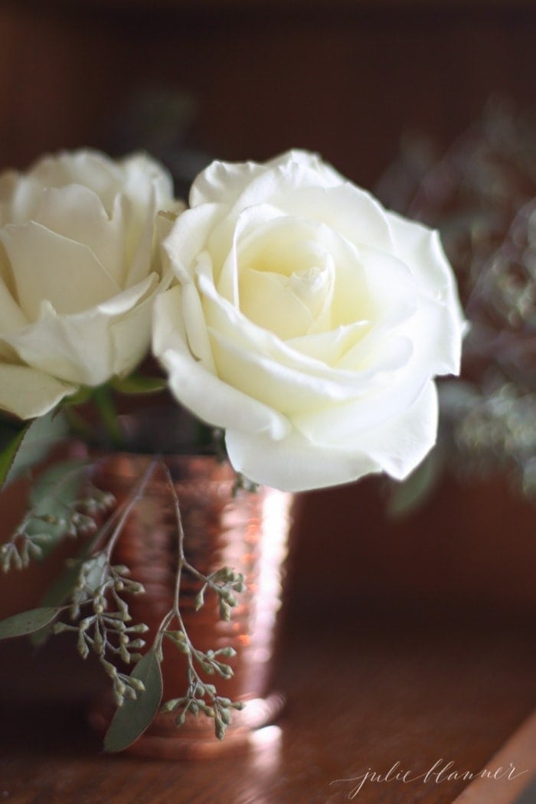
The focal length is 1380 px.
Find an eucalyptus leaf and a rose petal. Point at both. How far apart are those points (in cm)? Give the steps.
Eucalyptus leaf: at (136, 707), depth ≈ 43.1 cm
Rose petal: at (294, 461), depth ≈ 41.9 cm
Offset in the image plane ≈ 9.2 cm
Depth offset = 43.1 - 41.9 = 1.2 cm
Distance = √(offset in the image plane² + depth offset²) = √(9.2² + 1.2²) = 9.3 cm
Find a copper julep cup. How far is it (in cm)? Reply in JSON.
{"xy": [208, 551], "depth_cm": 48.8}
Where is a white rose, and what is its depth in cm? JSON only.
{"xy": [308, 322], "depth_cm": 43.1}
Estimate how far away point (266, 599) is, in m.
0.511
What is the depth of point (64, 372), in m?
0.441
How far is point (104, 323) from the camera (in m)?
0.427
